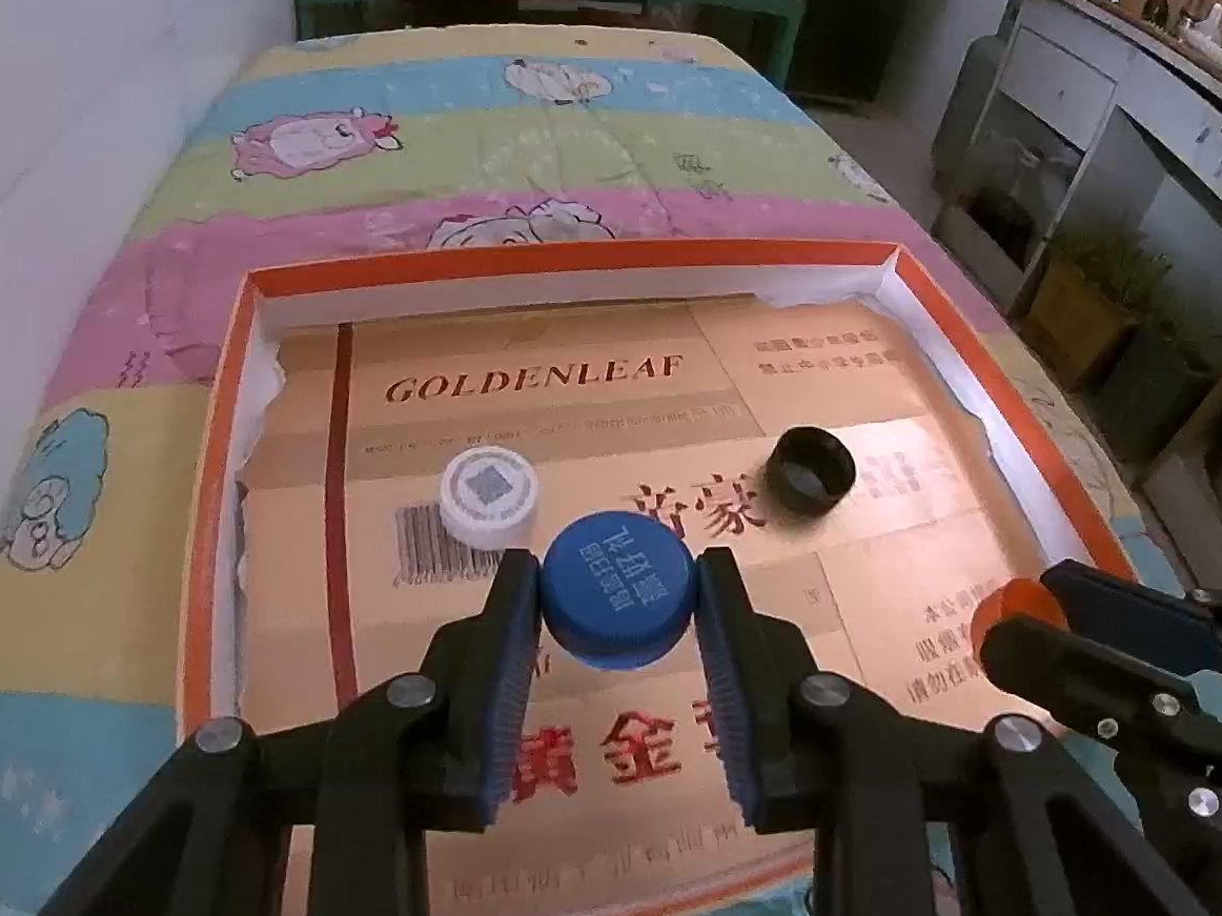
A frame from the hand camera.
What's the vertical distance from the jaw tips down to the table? ~2 inches.
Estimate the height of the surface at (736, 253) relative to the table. ~1 inch.
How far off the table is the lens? ~7 inches.
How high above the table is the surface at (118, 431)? ~0 inches.
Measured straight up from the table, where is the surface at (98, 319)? ~0 inches.
